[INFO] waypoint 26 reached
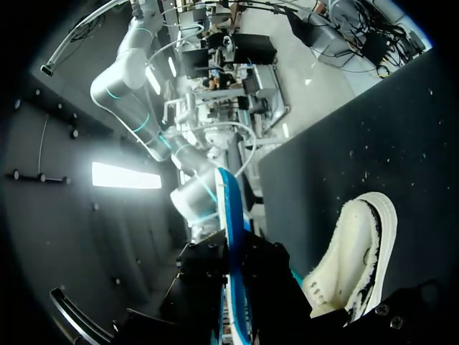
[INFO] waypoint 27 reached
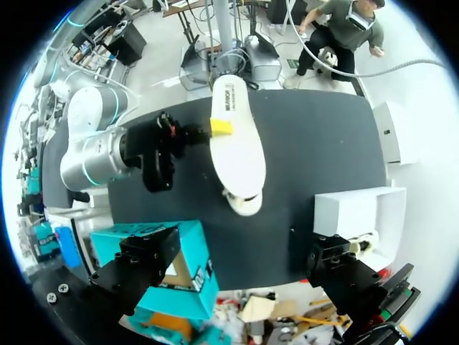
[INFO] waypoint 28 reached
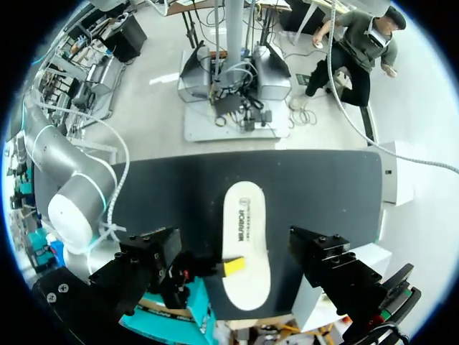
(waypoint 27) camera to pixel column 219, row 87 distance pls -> 0.26 metres.
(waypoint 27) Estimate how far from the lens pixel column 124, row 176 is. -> 0.22 metres.
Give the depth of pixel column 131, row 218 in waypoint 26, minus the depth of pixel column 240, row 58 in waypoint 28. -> 2.00 metres.
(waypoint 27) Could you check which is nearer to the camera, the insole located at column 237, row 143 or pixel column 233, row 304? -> The insole located at column 237, row 143.
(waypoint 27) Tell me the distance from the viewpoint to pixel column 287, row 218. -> 0.44 metres.
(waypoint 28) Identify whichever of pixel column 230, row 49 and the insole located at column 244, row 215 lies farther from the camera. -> Pixel column 230, row 49.
